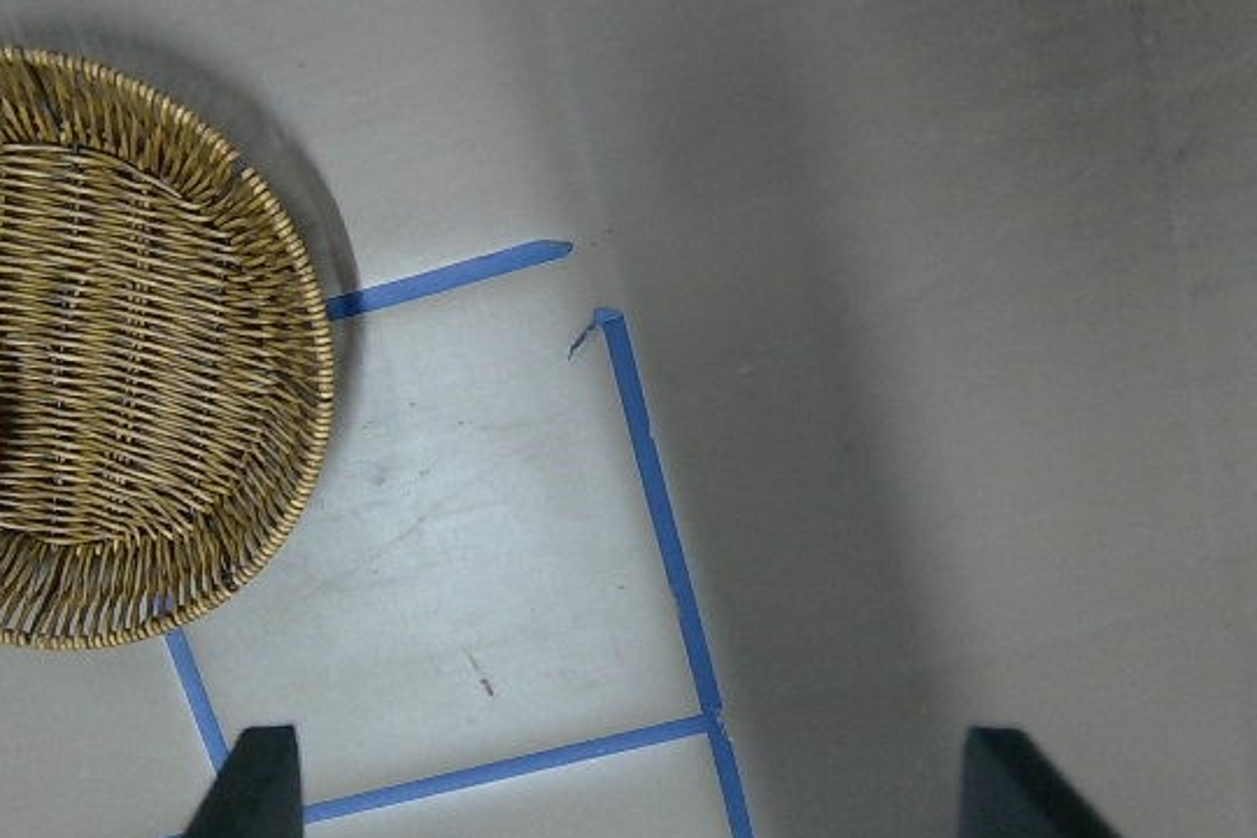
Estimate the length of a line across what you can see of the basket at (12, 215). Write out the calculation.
Physical size ≈ 25.0 cm
Opposite edges: (50, 52), (50, 645)
Size in pixels = 645 − 52 = 593 px
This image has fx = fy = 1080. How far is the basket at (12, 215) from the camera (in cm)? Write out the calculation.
Depth = focal length × physical size / size in pixels = 1080 × 25.0 / 593 = 45.5 cm
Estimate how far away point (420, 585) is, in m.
0.49
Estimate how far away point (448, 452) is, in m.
0.48
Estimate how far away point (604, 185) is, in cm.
45.3
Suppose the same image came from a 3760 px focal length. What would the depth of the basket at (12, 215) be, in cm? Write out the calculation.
Depth = focal length × physical size / size in pixels = 3760 × 25.0 / 593 = 158.5 cm
